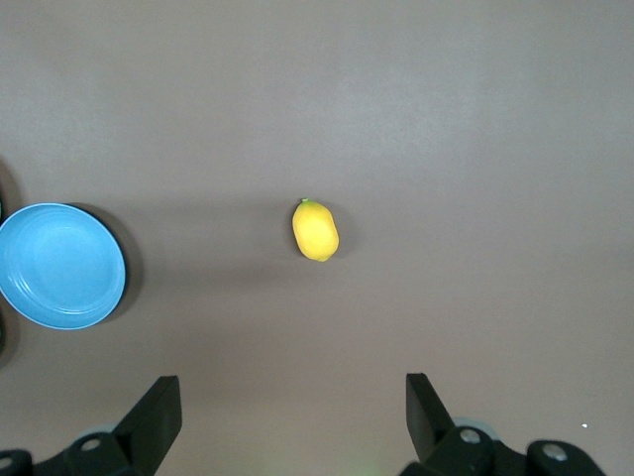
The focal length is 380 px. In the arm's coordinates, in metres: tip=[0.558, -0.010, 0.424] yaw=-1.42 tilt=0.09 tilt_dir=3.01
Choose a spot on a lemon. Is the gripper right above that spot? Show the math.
Lemon: at (313, 223)
Spot straight below the gripper: (315, 229)
Error right in the image ≈ -0.002 m
Error up in the image ≈ 0.007 m
Image right, in the arm's axes = (cos(yaw), sin(yaw)) = (cos(-1.42), sin(-1.42)) = (0.150, -0.989)
Image up, in the arm's axes = (-sin(yaw), cos(yaw)) = (0.989, 0.150)
Move = error right × image right + error up × image up = -0.002 × (0.150, -0.989) + 0.007 × (0.989, 0.150) = (0.007, 0.003) m
New position = tip + move = (0.558, -0.010) + (0.007, 0.003) = (0.565, -0.007) m
Length of the move = √(0.007² + 0.003²) = 0.008 m
Lined up (within 0.02 m)? 0.008 < 0.02, so yes
